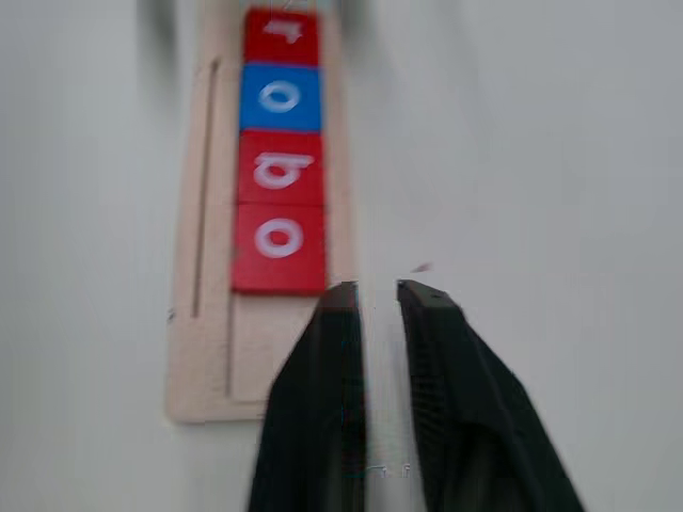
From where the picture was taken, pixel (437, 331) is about 8 centimetres away.
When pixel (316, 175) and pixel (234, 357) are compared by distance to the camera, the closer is pixel (234, 357).
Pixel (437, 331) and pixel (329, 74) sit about 14 centimetres from each other.
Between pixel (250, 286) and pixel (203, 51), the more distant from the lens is pixel (203, 51).
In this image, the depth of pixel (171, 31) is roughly 17 centimetres.
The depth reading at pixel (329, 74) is 18 centimetres.
